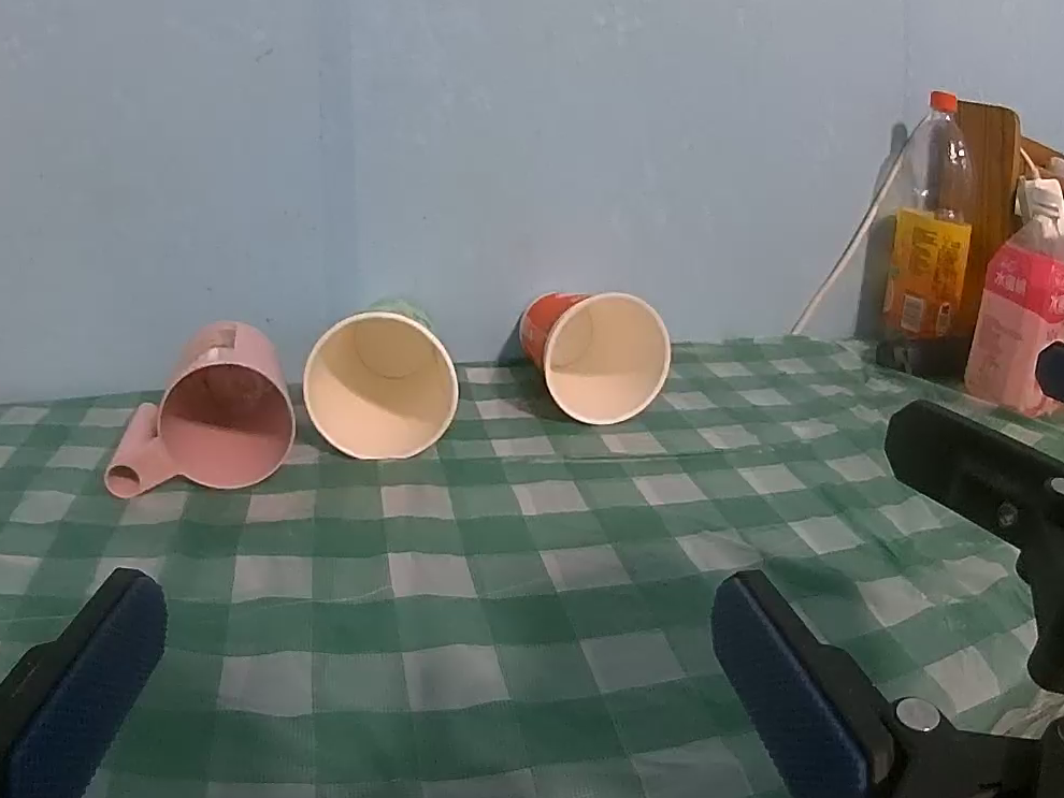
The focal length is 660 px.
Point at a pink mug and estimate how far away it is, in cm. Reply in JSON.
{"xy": [221, 429], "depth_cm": 38.9}
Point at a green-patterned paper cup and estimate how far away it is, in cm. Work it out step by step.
Position in the image: (376, 380)
Endpoints: (346, 318), (414, 454)
Size in the image = sqrt((414 - 346)^2 + (454 - 318)^2) = 152 px
Actual size ≈ 8.8 cm
Distance = focal length * actual size / size in the image = 660 * 8.8 / 152 = 38.2 cm
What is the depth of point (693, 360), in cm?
53.3
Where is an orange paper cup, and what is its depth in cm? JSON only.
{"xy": [603, 351], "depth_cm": 46.9}
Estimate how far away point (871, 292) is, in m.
0.580
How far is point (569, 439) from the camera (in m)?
0.405
